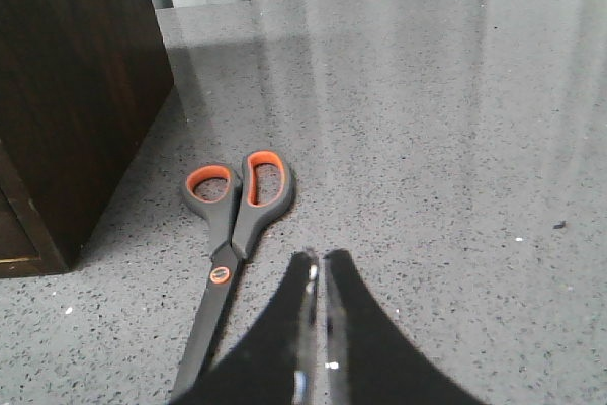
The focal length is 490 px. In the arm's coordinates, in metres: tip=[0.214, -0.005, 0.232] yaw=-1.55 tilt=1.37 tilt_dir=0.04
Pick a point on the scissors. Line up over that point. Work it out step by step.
Scissors: at (237, 217)
Spot straight below the gripper: below the picture
Offset right in the picture ≈ -0.063 m
Offset up in the picture ≈ 0.160 m
Picture right, in the arm's axes = (cos(yaw), sin(yaw)) = (cos(-1.55), sin(-1.55)) = (0.021, -1.000)
Picture up, in the arm's axes = (-sin(yaw), cos(yaw)) = (1.000, 0.021)
Move = offset right × picture right + offset up × picture up = -0.063 × (0.021, -1.000) + 0.160 × (1.000, 0.021) = (0.159, 0.066) m
Goal = tip + move = (0.214, -0.005) + (0.159, 0.066) = (0.373, 0.061) m
Distance to move = √(0.159² + 0.066²) = 0.172 m
Lined up before moving (within 0.02 m)? 0.172 ≥ 0.02, so no
